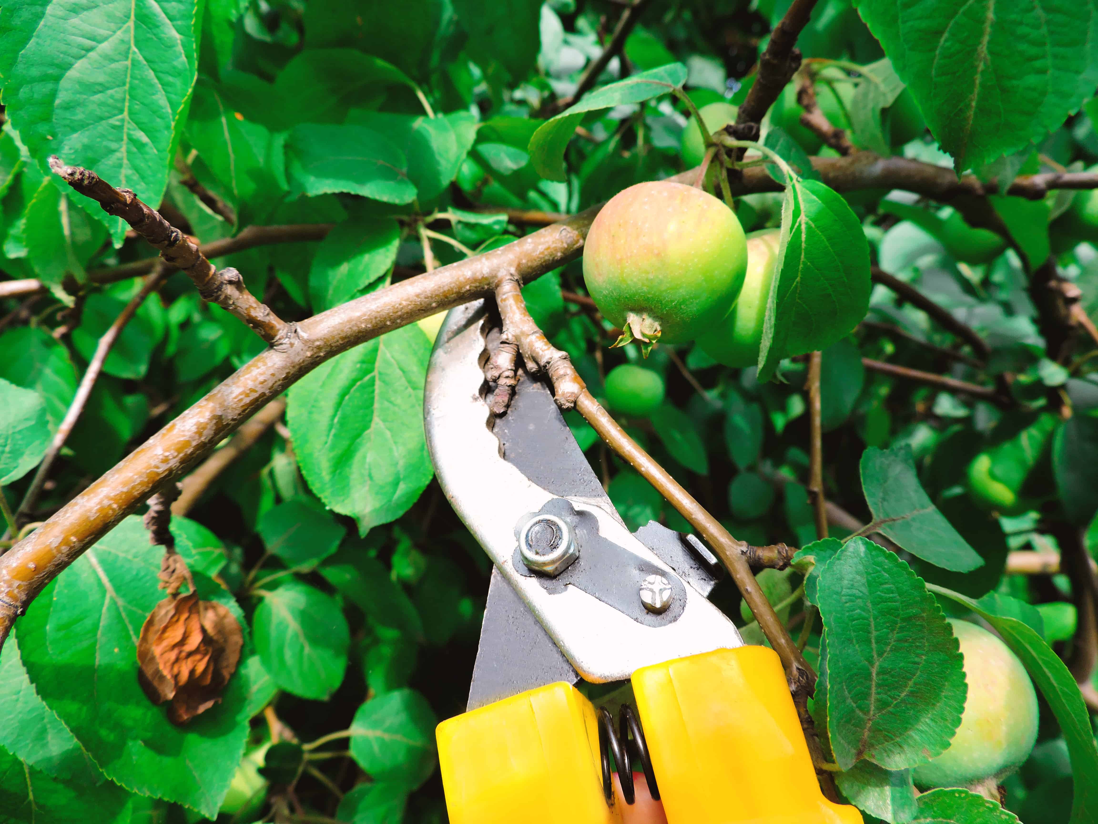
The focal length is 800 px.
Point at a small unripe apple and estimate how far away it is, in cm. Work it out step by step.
Position in the image: (985, 718)
Edge pixels: (972, 788), (1000, 641)
Size in the image = sqrt((1000 - 972)^2 + (788 - 641)^2) = 150 px
Actual size: about 3.6 cm
Depth = focal length * actual size / size in the image = 800 * 3.6 / 150 = 19.2 cm
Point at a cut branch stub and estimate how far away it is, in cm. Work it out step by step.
Position in the image: (179, 252)
Edge pixels: (54, 155), (287, 337)
Size in the image = sqrt((287 - 54)^2 + (337 - 155)^2) = 296 px
Actual size: about 5.5 cm
Depth = focal length * actual size / size in the image = 800 * 5.5 / 296 = 14.9 cm
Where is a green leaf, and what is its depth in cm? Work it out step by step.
Position in the image: (107, 677)
Edge pixels: (69, 567), (208, 815)
Size in the image = sqrt((208 - 69)^2 + (815 - 567)^2) = 284 px
Actual size: about 7.3 cm
Depth = focal length * actual size / size in the image = 800 * 7.3 / 284 = 20.6 cm
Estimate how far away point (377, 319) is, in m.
0.19
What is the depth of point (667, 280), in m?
0.18
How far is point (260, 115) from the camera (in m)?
0.27
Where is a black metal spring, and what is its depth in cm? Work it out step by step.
Position in the image: (623, 753)
Edge pixels: (622, 704), (635, 802)
Size in the image = sqrt((635 - 622)^2 + (802 - 704)^2) = 99 px
Actual size: about 2.0 cm
Depth = focal length * actual size / size in the image = 800 * 2.0 / 99 = 16.2 cm
